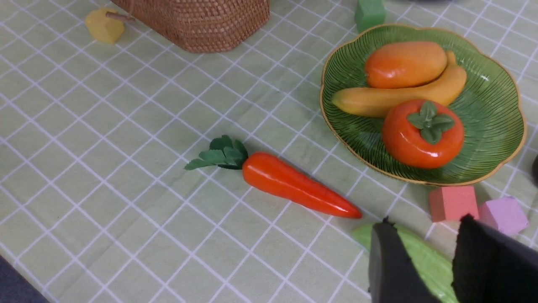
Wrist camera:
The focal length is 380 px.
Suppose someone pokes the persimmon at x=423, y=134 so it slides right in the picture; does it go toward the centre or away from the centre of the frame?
away from the centre
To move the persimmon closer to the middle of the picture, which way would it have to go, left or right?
left
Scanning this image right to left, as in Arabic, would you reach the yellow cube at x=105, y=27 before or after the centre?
after
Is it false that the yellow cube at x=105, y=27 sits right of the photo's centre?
yes
